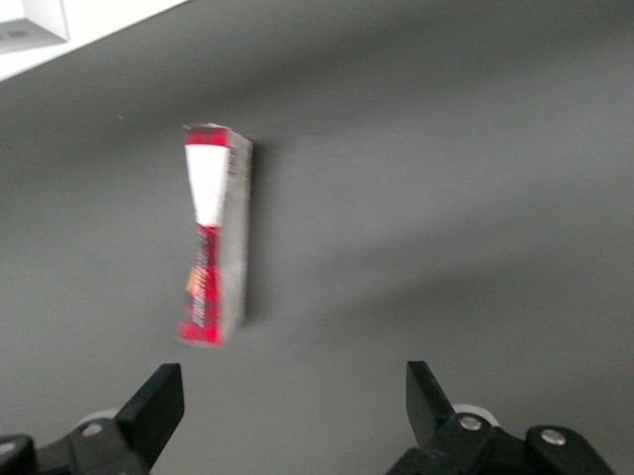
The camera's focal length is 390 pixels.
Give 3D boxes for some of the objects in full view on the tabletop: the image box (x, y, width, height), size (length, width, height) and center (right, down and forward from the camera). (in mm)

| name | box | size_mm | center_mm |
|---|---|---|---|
| red and white box | [178, 124, 75, 222] | [207, 42, 105] | [-101, -5, 411] |

